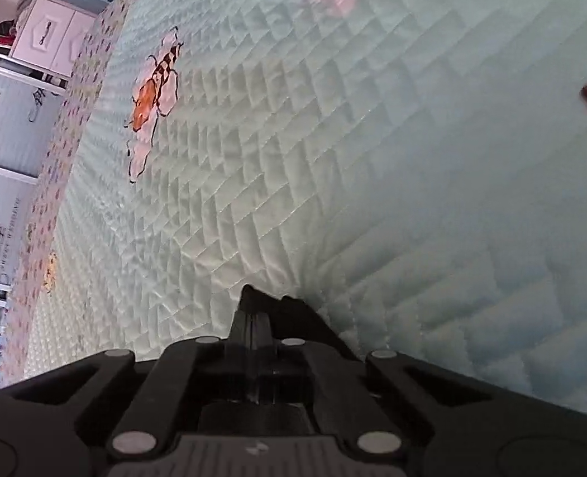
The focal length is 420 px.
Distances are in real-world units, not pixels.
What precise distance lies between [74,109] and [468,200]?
1.007 metres

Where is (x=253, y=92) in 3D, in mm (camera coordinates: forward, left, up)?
(214, 21, 78)

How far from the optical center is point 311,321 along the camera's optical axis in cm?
14.1

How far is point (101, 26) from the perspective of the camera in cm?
88.1

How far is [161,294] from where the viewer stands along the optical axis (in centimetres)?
24.4

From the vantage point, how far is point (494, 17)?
0.358 feet

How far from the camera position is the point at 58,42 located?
1749 mm

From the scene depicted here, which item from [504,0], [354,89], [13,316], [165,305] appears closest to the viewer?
[504,0]

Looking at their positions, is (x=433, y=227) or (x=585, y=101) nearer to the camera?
(x=585, y=101)

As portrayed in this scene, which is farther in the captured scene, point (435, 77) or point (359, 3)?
point (359, 3)

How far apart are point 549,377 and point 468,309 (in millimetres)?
29

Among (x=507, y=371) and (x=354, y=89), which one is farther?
(x=354, y=89)

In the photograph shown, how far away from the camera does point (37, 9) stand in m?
1.614

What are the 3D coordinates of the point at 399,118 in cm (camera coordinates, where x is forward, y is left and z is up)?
(13.4, -3.6, 4.0)

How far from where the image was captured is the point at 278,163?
7.16 inches

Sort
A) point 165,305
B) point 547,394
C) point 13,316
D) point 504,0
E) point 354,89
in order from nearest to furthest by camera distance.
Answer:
point 547,394
point 504,0
point 354,89
point 165,305
point 13,316

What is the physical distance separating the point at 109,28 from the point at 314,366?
3.112ft

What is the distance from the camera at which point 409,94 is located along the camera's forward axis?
0.133 meters

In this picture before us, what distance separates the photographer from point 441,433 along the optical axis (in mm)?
59

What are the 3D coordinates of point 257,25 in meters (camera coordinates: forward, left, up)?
(0.228, 0.020, 0.128)

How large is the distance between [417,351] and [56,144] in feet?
3.690

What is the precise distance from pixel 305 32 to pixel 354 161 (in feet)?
0.284

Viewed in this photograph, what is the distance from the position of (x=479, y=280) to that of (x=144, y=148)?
307mm
